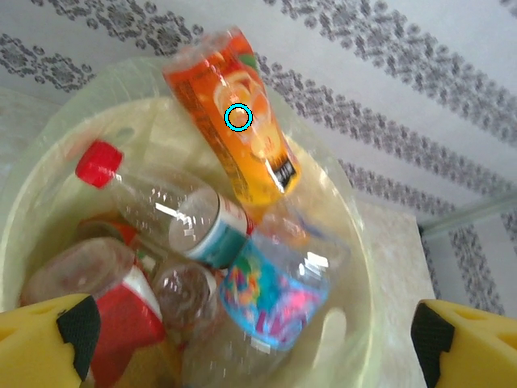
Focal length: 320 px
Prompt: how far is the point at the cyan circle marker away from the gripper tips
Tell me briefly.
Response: 15.2 cm away.

